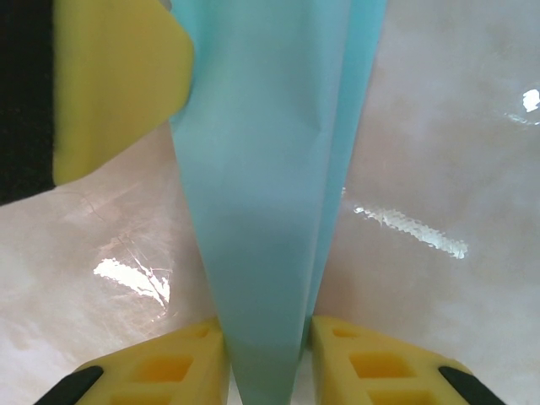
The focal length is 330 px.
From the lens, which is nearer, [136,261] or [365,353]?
[365,353]

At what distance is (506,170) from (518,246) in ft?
0.071

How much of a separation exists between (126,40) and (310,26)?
1.90 inches

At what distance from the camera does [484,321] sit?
0.308 feet

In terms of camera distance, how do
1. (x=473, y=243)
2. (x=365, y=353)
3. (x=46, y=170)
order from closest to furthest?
1. (x=46, y=170)
2. (x=365, y=353)
3. (x=473, y=243)

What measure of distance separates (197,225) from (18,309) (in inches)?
2.27

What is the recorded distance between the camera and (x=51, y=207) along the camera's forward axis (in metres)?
0.089

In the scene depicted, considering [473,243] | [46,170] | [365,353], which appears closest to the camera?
[46,170]

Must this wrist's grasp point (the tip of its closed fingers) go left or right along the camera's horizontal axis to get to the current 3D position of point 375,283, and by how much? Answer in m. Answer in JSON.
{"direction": "right", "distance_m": 0.029}

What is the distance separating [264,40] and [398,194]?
0.052 metres

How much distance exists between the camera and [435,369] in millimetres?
62

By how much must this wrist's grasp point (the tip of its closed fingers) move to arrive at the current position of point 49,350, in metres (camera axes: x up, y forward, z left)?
(-0.007, 0.002, 0.065)

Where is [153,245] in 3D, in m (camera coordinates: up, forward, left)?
(-0.011, 0.091, 0.032)

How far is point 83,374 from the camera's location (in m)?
0.062

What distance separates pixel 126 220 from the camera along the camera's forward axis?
0.090 metres

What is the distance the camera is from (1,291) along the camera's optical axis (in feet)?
0.304

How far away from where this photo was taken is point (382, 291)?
0.093 m

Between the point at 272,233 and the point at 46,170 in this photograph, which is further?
the point at 272,233

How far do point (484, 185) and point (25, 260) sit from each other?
5.01 inches

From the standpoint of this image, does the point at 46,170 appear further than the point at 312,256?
No

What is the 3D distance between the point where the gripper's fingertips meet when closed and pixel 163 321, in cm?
3.1

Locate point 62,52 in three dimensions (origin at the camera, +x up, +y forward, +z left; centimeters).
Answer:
(1.7, 3.6, 2.3)

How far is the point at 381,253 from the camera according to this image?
0.091m

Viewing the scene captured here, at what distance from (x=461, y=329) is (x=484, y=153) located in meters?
0.050

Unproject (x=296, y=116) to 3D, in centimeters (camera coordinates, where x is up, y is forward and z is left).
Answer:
(2.2, 8.2, -0.6)

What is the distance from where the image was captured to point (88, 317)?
0.308 ft
